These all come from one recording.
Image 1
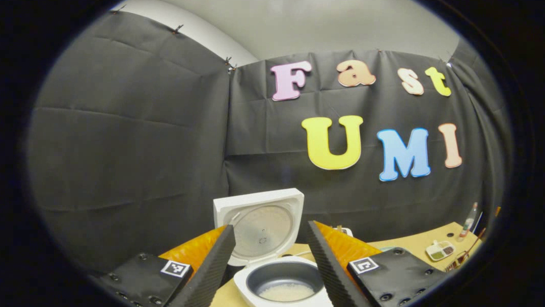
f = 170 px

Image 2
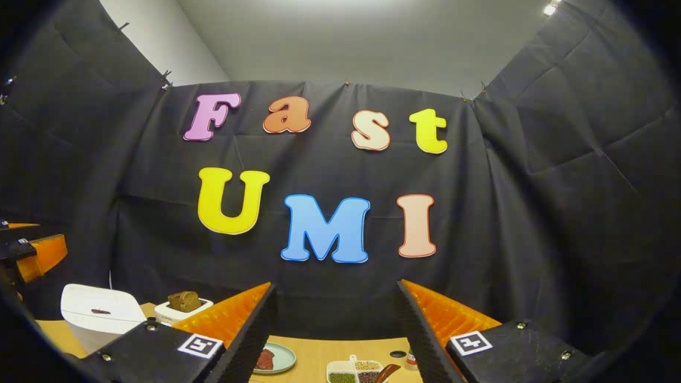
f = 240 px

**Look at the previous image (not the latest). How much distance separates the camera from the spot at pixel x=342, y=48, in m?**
0.91

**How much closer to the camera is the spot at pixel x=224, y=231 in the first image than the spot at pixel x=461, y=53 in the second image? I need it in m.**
1.67

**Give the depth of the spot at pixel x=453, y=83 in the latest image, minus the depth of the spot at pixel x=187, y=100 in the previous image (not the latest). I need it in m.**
1.45

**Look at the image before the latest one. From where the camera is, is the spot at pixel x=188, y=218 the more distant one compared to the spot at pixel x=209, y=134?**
No.

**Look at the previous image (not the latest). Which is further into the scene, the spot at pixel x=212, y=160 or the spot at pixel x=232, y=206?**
spot at pixel x=212, y=160

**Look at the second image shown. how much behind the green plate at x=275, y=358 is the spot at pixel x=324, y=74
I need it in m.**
1.94

